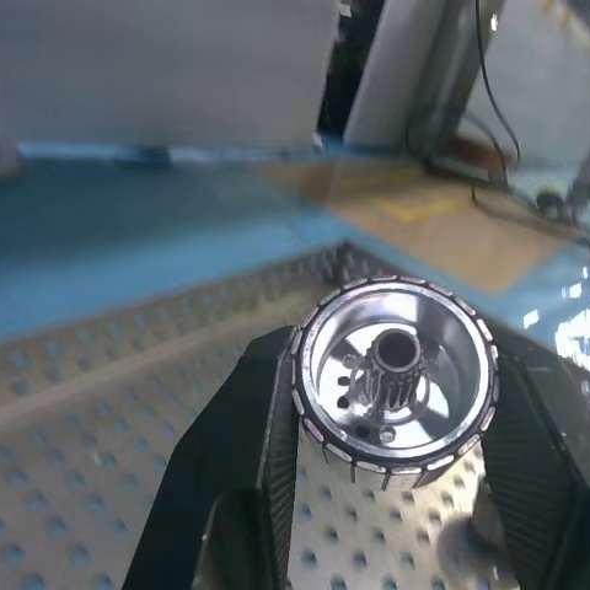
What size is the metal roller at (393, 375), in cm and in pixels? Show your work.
Physical size ~ 4.0 cm
Opposite edges: (390, 278), (398, 488)
Size in the image = sqrt((398 - 390)**2 + (488 - 278)**2) = 210 px
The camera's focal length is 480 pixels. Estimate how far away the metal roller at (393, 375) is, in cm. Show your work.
Distance = focal length * physical size / size in the image = 480 * 4.0 / 210 = 9.1 cm
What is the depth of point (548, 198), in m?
0.813
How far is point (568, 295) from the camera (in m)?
0.512
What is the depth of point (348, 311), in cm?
9.6
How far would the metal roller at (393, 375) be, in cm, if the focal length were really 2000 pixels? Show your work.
Distance = focal length * physical size / size in the image = 2000 * 4.0 / 210 = 38.1 cm
